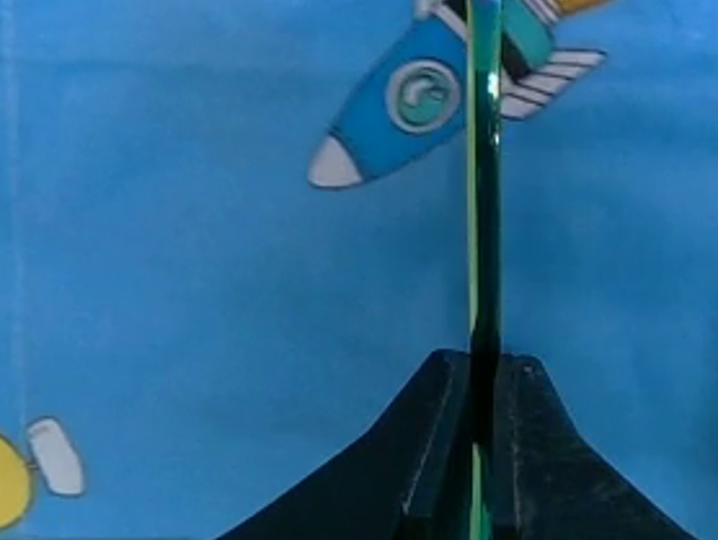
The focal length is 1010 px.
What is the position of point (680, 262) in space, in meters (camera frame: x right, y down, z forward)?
(0.046, -0.001, 0.142)

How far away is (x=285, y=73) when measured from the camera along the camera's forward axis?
15.8cm

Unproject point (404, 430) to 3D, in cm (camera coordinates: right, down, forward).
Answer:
(0.5, 1.7, 11.0)

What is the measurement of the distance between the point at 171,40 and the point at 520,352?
73mm

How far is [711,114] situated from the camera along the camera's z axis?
0.445 feet

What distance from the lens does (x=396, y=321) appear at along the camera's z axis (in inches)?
6.32

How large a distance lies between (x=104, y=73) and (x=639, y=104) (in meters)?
0.09

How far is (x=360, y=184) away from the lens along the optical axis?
0.16m

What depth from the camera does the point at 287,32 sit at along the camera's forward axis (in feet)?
0.51

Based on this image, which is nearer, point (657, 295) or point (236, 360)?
point (657, 295)

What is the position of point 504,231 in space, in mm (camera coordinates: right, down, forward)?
(22, -6, 151)

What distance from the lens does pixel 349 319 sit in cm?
16.4

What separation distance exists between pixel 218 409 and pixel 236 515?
0.02 m

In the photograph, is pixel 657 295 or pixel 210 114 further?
pixel 210 114

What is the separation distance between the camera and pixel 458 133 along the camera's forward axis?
0.492 ft

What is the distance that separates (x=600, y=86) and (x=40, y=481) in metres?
0.12

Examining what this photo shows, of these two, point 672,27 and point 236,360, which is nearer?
point 672,27

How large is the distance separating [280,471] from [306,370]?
0.76 inches

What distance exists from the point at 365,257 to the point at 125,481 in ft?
0.21

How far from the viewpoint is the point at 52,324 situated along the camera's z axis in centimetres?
18.5

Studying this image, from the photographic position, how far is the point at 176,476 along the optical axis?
7.22 inches
